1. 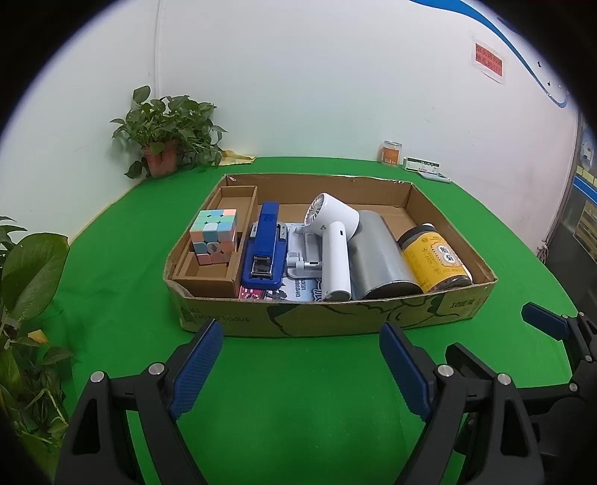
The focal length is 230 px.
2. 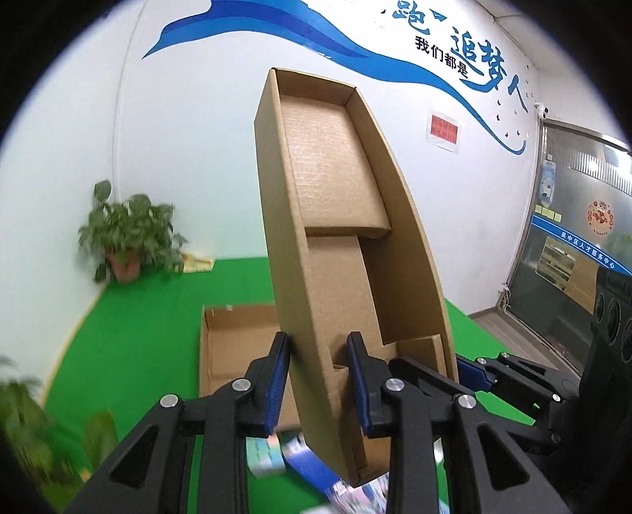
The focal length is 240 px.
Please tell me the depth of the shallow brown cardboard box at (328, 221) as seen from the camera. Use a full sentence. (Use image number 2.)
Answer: From where the picture was taken, the shallow brown cardboard box at (328, 221) is about 6.1 inches away.
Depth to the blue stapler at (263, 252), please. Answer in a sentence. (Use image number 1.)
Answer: The distance from the camera to the blue stapler at (263, 252) comes out to 11.6 inches.
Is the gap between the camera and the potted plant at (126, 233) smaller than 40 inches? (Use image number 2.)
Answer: yes
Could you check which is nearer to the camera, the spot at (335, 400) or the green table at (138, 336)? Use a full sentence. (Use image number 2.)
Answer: When the spot at (335, 400) and the green table at (138, 336) are compared by distance to the camera, the closer is the spot at (335, 400).
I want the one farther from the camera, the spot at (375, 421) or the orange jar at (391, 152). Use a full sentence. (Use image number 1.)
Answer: Comparing the spot at (375, 421) with the orange jar at (391, 152), the object at greater depth is the orange jar at (391, 152).
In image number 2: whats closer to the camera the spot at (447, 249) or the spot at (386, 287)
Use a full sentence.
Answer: Of the spot at (447, 249) and the spot at (386, 287), nearest the camera position is the spot at (386, 287).
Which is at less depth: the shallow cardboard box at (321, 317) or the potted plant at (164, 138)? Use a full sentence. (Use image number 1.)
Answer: Comparing the shallow cardboard box at (321, 317) and the potted plant at (164, 138), the smaller distance from the camera belongs to the shallow cardboard box.
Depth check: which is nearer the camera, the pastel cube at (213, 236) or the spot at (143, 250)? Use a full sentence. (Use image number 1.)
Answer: Of the pastel cube at (213, 236) and the spot at (143, 250), the camera is closer to the pastel cube at (213, 236).
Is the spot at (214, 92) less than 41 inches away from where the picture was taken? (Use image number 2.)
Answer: yes
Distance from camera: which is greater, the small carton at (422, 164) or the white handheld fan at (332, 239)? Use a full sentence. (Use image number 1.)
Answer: Comparing the small carton at (422, 164) with the white handheld fan at (332, 239), the object at greater depth is the small carton.
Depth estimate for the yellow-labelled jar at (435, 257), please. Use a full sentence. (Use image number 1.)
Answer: The yellow-labelled jar at (435, 257) is at a depth of 10.5 inches.
